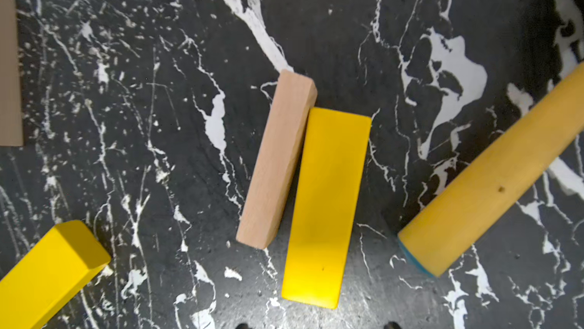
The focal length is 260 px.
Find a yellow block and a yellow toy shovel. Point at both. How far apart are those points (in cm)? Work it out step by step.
Yellow block: pixel (335, 143), depth ≈ 12.0 cm
Yellow toy shovel: pixel (487, 183), depth ≈ 10.7 cm
Gap in the image plane ≈ 6.4 cm
Depth gap = 12.0 - 10.7 = 1.3 cm
Distance = √(gap in the image plane² + depth gap²) = √(6.4² + 1.3²) = 6.5 cm
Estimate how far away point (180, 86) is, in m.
0.14
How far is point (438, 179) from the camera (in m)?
0.14
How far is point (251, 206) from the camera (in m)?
0.12
